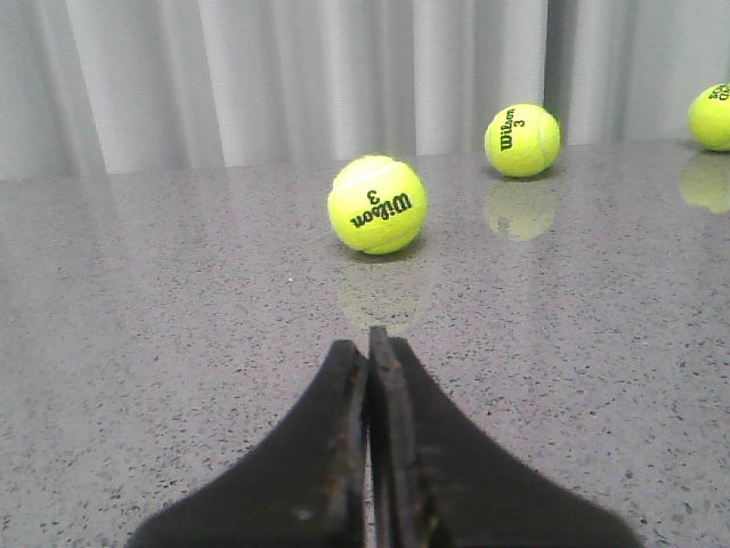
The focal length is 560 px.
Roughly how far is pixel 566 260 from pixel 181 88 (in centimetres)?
49.2

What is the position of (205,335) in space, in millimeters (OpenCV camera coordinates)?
(-91, 49, 317)

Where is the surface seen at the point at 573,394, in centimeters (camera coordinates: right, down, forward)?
(8.9, 6.3, 24.2)

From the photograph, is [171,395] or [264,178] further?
[264,178]

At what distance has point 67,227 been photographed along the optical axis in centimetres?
53.0

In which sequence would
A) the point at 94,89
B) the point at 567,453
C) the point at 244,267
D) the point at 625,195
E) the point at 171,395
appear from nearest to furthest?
1. the point at 567,453
2. the point at 171,395
3. the point at 244,267
4. the point at 625,195
5. the point at 94,89

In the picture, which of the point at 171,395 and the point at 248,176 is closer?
the point at 171,395

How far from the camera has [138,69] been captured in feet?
2.086

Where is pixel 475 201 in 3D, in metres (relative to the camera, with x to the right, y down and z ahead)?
(0.095, -0.041, 0.488)

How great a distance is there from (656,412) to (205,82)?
22.26 inches

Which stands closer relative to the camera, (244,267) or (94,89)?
(244,267)

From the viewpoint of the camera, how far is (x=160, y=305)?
358 millimetres

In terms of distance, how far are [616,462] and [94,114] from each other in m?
0.631

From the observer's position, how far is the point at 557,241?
39.2cm

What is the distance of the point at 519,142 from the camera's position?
0.502 m

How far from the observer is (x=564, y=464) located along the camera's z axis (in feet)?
0.681

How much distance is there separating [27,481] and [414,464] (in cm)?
21.7

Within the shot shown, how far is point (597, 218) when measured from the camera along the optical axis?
42.5 centimetres

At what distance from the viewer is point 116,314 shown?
35.2 cm

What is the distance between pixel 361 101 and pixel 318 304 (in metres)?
0.363

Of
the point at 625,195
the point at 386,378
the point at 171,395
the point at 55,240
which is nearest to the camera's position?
the point at 386,378

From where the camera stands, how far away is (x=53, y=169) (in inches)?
27.16

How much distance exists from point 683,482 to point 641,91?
0.574 metres
